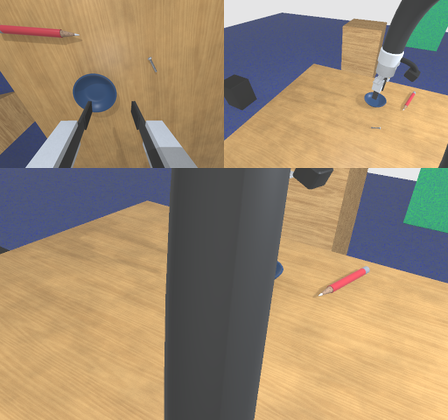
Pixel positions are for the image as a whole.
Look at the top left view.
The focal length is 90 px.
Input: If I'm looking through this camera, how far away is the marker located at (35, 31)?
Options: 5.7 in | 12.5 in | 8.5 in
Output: 5.7 in
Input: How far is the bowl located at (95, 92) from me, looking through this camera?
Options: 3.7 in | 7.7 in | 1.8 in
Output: 7.7 in
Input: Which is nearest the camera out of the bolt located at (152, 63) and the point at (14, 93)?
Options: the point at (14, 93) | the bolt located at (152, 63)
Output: the bolt located at (152, 63)
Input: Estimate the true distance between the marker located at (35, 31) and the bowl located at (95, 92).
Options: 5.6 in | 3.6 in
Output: 5.6 in
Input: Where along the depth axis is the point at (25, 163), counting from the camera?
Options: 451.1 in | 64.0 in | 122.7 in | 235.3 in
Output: 64.0 in
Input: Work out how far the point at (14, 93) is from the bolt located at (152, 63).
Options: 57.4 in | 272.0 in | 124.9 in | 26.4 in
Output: 57.4 in
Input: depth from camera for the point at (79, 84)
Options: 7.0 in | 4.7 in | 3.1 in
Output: 7.0 in
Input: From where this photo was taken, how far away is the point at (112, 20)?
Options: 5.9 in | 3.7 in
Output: 5.9 in
